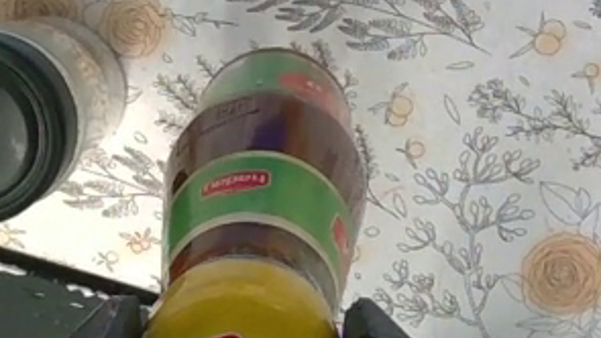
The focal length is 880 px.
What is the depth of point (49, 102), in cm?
28.1
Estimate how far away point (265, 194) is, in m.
0.170
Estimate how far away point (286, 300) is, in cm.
13.5
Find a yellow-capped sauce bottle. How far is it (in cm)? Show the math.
Position in the image: (267, 206)
Edges: (165, 247), (347, 270)
Span in pixels = sqrt((347 - 165)^2 + (270 - 247)^2) = 183 px
True span: about 3.4 cm
Distance = focal length * true span / span in pixels = 880 * 3.4 / 183 = 16.3 cm
